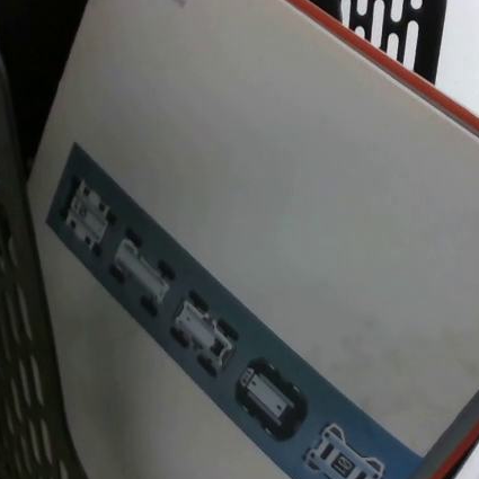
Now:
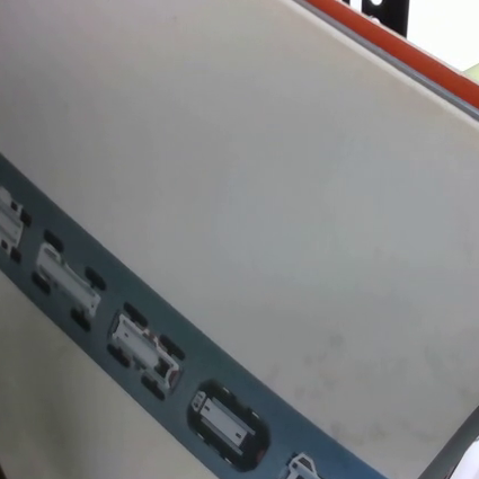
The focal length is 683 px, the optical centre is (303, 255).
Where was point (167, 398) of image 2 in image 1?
[218, 374]
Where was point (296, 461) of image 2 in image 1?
[328, 430]
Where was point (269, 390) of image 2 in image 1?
[310, 367]
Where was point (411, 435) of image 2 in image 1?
[428, 406]
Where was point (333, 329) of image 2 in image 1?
[369, 314]
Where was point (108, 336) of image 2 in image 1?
[172, 320]
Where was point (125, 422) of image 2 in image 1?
[177, 397]
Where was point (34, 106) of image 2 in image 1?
[132, 125]
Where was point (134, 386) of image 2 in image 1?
[190, 364]
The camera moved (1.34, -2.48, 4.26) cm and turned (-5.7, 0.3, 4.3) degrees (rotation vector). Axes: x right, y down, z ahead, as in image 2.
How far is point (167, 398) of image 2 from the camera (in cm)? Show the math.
Same point in image 1: (218, 374)
Lens distortion: small
With the camera's turn undone = (218, 374) rotated by (5.7, -0.3, -4.3) degrees = (222, 311)
Parallax in y = 311 − 398 = -87 px
Pixels from centre = 311 − 255 = 56 px
Depth = (focal length × move down − pixels from centre × move ahead) ÷ parallax = (683 × (-2.48) − 56 × 4.26) ÷ (-87) = (-1693.84 − 238.56) ÷ (-87) = -1932.4 ÷ (-87) = 22.2 cm
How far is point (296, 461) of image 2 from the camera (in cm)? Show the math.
Same point in image 1: (328, 430)
Lens distortion: small
With the camera's turn undone = (328, 430) rotated by (5.7, -0.3, -4.3) degrees = (334, 357)
Parallax in y = 357 − 461 = -104 px
Pixels from centre = 357 − 255 = 102 px
Depth = (focal length × move down − pixels from centre × move ahead) ÷ parallax = (683 × (-2.48) − 102 × 4.26) ÷ (-104) = (-1693.84 − 434.52) ÷ (-104) = -2128.36 ÷ (-104) = 20.5 cm
